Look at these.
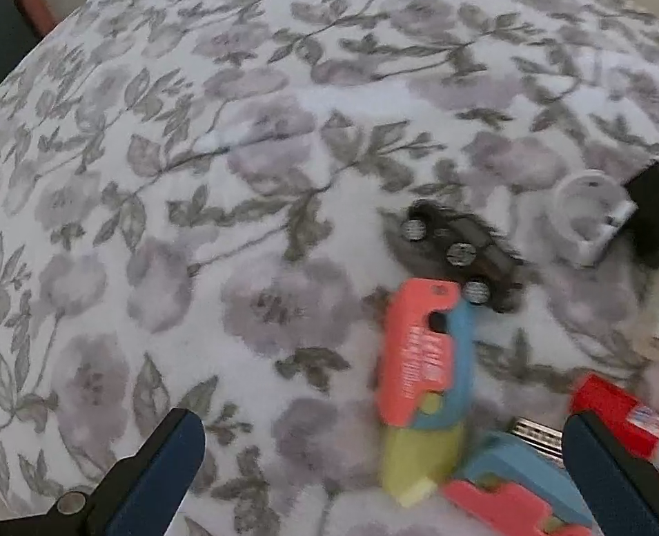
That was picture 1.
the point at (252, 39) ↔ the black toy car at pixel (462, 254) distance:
0.28 metres
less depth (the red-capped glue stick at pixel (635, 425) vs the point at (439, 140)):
the red-capped glue stick at pixel (635, 425)
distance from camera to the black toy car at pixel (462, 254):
0.20 metres
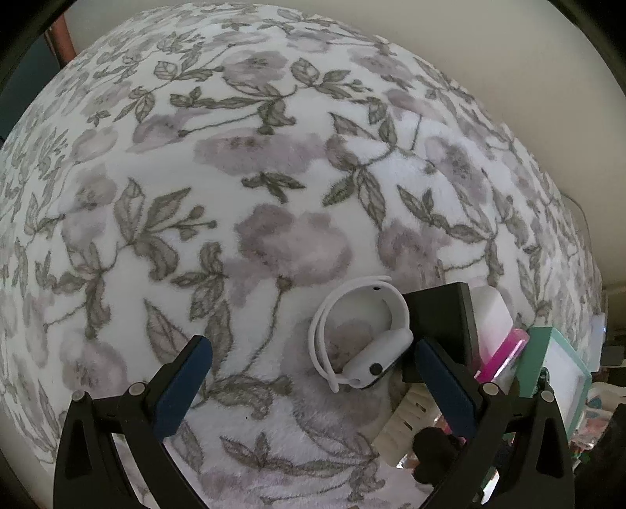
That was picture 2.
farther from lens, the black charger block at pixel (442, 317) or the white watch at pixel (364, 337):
the white watch
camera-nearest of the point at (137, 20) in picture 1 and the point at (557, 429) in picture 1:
the point at (557, 429) in picture 1
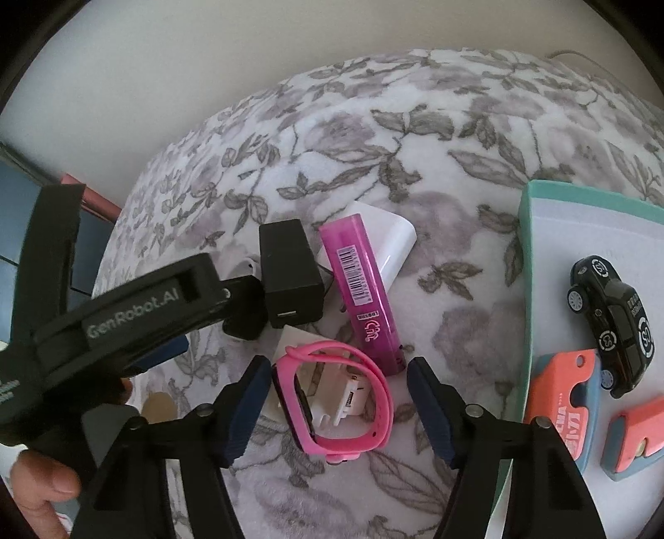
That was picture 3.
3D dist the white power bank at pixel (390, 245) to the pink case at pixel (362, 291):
0.03 metres
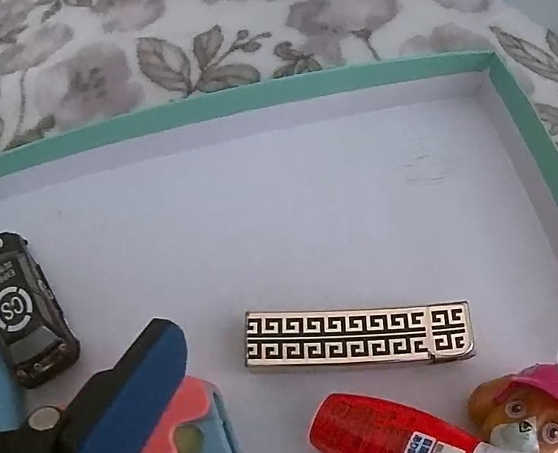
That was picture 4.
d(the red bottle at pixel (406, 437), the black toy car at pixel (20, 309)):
0.15 metres
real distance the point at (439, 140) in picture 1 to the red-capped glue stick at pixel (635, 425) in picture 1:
0.20 metres
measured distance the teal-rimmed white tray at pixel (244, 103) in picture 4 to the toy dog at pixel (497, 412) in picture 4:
0.16 metres
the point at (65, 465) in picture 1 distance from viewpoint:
0.21 metres
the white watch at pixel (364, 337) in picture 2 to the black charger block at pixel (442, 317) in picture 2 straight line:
0.05 metres
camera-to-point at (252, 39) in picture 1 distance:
0.34 metres
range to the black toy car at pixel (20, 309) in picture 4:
0.15 metres
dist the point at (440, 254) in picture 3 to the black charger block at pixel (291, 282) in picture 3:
0.08 metres
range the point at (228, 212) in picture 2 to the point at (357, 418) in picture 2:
0.15 metres
